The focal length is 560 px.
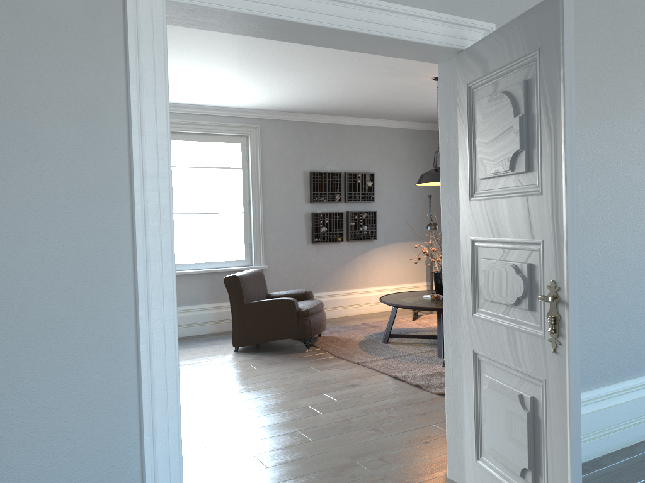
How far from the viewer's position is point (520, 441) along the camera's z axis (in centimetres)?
218

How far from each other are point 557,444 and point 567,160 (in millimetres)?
1004

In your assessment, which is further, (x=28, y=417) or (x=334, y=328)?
(x=334, y=328)

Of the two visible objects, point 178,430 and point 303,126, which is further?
point 303,126

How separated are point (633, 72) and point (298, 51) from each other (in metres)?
2.55

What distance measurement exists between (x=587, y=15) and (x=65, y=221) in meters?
2.78

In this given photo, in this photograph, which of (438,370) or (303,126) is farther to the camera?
(303,126)

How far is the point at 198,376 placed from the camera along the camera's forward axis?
484 cm

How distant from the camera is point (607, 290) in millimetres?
3083

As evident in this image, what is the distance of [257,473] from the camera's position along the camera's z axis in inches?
115

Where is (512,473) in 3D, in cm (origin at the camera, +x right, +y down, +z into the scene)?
(78, 97, 229)

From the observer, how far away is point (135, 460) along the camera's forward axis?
186 cm

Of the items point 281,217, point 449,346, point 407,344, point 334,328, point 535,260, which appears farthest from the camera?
point 281,217

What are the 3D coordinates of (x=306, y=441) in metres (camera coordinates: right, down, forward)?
(-0.10, 1.21, 3.32)

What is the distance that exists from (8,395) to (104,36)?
3.80ft

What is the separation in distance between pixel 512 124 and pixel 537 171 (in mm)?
225

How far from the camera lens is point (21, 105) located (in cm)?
169

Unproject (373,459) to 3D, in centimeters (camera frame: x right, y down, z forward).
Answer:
(28, 121, 305)

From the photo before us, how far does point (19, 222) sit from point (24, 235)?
40 mm

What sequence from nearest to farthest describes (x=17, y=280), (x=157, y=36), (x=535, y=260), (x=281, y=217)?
(x=17, y=280), (x=157, y=36), (x=535, y=260), (x=281, y=217)

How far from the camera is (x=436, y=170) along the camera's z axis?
18.4 ft

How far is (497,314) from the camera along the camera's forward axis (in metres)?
2.35

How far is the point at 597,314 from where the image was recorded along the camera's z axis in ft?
9.98
